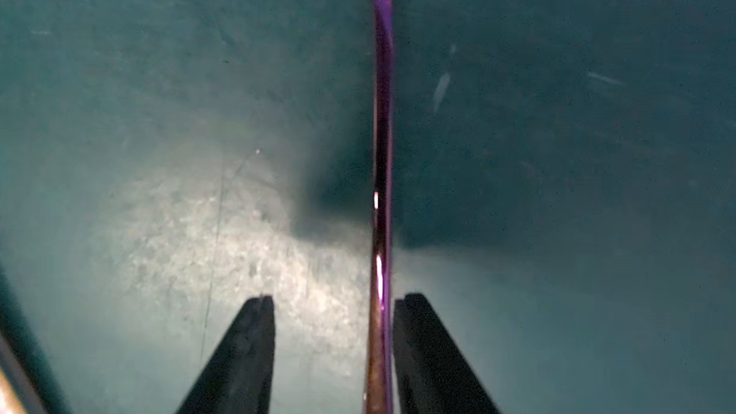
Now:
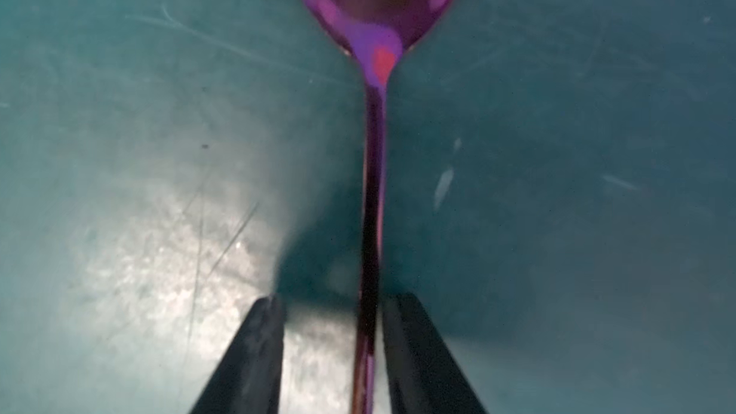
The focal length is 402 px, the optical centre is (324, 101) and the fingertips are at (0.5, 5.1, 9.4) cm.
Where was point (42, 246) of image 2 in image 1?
[84, 160]
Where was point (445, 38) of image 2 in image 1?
out of view
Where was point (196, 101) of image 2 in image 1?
[215, 21]
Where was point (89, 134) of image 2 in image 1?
[121, 55]
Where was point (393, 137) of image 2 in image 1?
[397, 46]
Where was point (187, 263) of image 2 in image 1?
[213, 170]
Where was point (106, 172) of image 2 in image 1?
[138, 90]
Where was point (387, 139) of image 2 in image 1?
[393, 50]
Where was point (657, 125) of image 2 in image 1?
[637, 22]
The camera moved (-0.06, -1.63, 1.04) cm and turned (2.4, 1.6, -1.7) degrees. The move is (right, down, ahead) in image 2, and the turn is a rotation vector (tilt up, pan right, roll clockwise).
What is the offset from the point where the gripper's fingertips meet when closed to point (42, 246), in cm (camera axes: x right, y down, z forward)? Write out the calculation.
In image 1: (84, 160)
Lens distortion: small
With the camera's turn undone = (84, 160) rotated by (-2.4, -1.6, 1.7) degrees = (65, 171)
Shift in y = 171 - 246 = -75 px
Pixels from centre = 171 - 101 = 70 px
Depth = (focal length * move down - pixels from centre * move ahead) / shift = (402 * (-1.63) - 70 * 1.04) / (-75) = (-655.26 - 72.8) / (-75) = -728.06 / (-75) = 9.7 cm
Right of the camera: about -6.8 cm
Down from the camera: about 3.3 cm
From the fingertips = (right, down, depth) - fingertips = (-6.8, 3.3, 9.7) - (0.5, 5.1, 9.4) = (-7.3, -1.8, 0.3) cm
Between the fingers? no
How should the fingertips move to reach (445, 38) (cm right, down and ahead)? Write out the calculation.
In image 1: out of view, so can't triangulate
Estimated depth: about 9.1 cm
Right of the camera = (x - centre x) * depth / focal length = (445 - 324) * 9.1 / 402 = 2.7 cm
Down from the camera = (y - centre y) * depth / focal length = (38 - 101) * 9.1 / 402 = -1.4 cm
From the fingertips = (right, down, depth) - fingertips = (2.7, -1.4, 9.1) - (0.5, 5.1, 9.4) = (2.2, -6.5, -0.3) cm
Between the fingers? no
